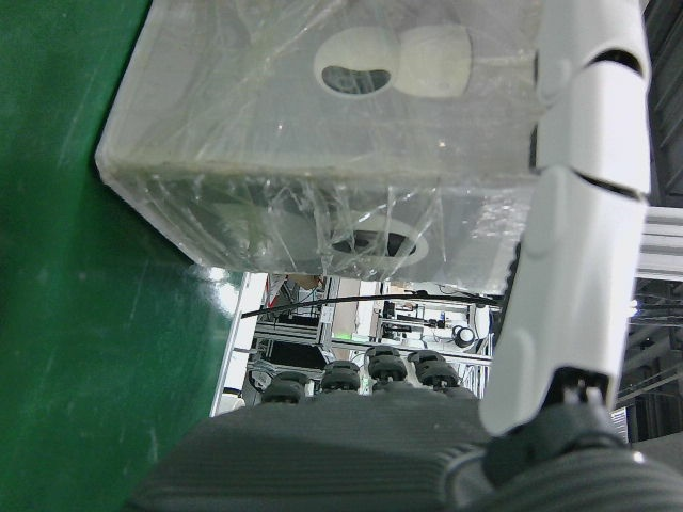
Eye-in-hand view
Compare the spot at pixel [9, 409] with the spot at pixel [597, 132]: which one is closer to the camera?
the spot at pixel [597, 132]

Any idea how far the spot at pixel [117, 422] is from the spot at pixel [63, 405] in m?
~0.036 m

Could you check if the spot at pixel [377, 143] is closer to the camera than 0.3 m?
yes

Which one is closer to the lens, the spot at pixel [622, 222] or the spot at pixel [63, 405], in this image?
the spot at pixel [622, 222]

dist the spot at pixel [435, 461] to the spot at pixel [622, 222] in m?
~0.054 m

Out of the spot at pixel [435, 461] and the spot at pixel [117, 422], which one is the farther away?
the spot at pixel [117, 422]

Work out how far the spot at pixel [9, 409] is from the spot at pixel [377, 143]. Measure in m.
~0.134 m

